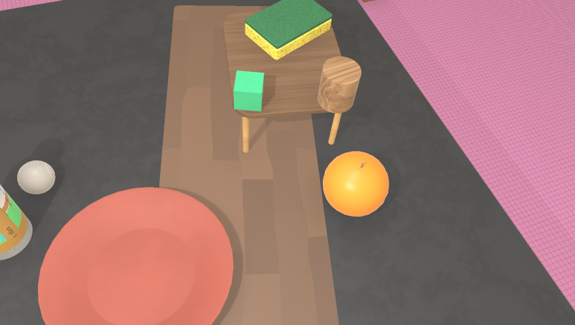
camera to the plate located at (137, 263) distance pls
Reply in plain English. I'd say 0.536 m.
Under 1 m from the camera, the block located at (248, 91)? Return a boolean. true
Camera-to-ball located at (36, 177) range? Reply in plain English. 0.551 m.
If I'm looking through this camera, how far away is the point at (87, 298)? Reply in plain English. 0.509 m from the camera.
hey which is further back, the cylinder located at (338, 84) or the point at (536, 240)
Reply in plain English. I'd go with the point at (536, 240).
What's the distance from my viewpoint to the point at (361, 202)? Reply in plain English. Around 0.542 m.
Now find how far the plate located at (137, 263) is from the ball located at (36, 177). Reply in plain English. Roughly 0.154 m.
